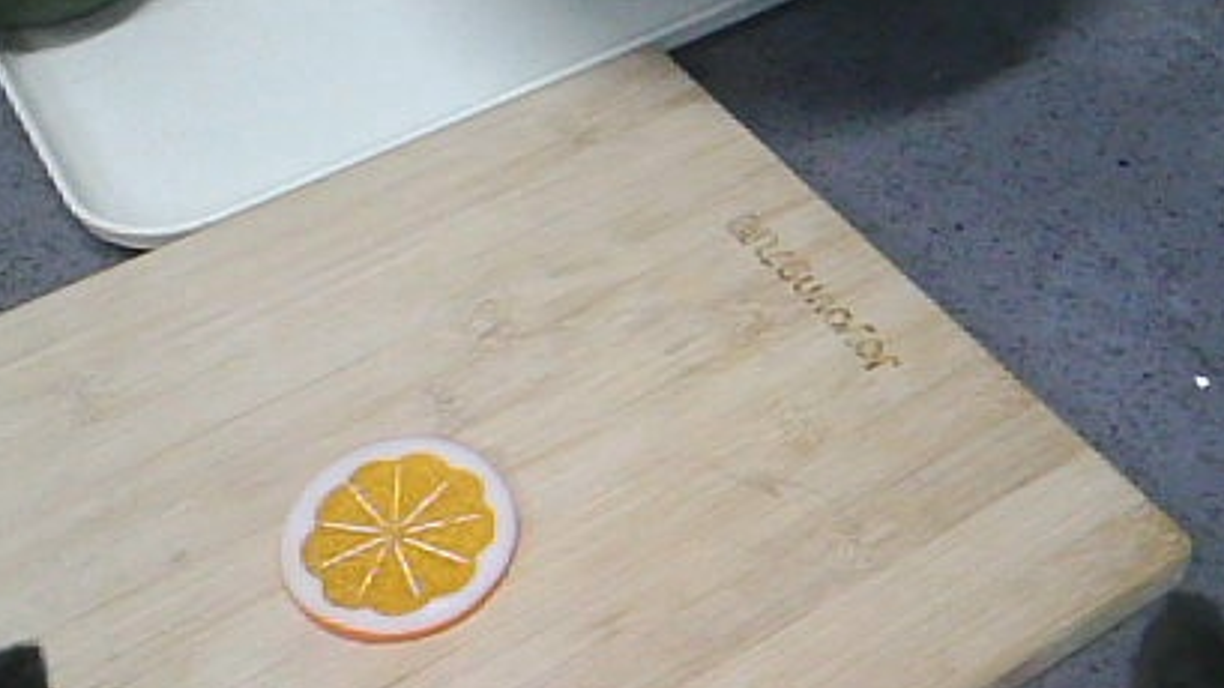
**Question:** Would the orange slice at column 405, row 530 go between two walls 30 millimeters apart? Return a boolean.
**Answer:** false

